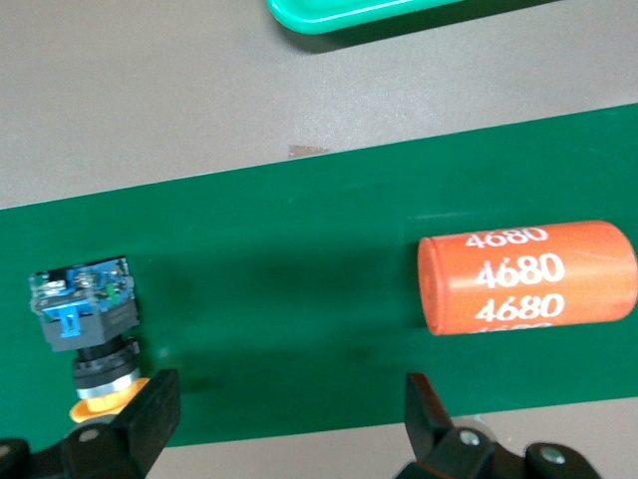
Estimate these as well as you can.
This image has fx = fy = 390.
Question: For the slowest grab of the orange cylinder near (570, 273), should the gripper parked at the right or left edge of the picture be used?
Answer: left

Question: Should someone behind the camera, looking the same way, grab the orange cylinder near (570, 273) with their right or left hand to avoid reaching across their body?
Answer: right

